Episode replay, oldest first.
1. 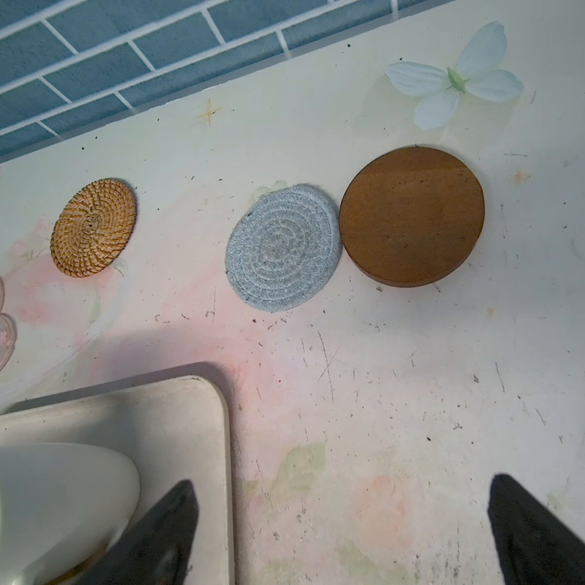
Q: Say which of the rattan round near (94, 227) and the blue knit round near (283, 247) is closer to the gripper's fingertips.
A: the blue knit round
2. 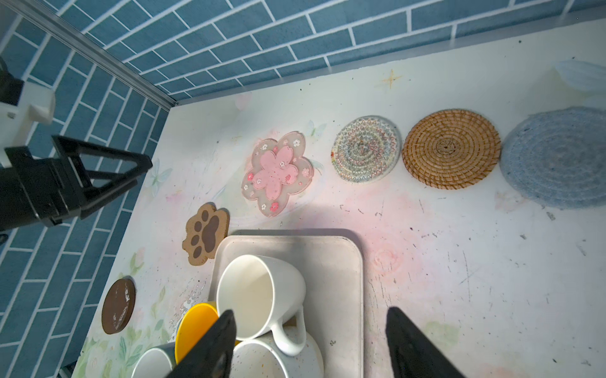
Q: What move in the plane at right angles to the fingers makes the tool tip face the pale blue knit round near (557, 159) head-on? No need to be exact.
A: right: 27 cm; up: 2 cm
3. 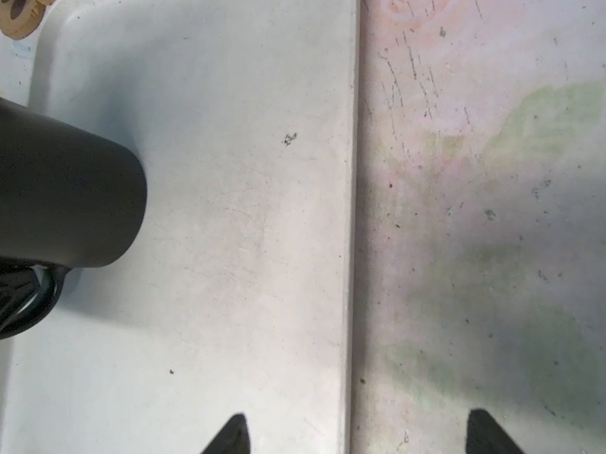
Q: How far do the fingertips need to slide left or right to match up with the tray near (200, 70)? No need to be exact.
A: left: 9 cm
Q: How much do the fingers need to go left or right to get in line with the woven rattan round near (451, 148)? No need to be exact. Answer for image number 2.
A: right: 19 cm
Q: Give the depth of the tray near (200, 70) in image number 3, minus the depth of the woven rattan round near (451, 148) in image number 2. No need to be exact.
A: -6 cm
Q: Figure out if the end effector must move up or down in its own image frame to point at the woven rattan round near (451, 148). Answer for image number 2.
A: up
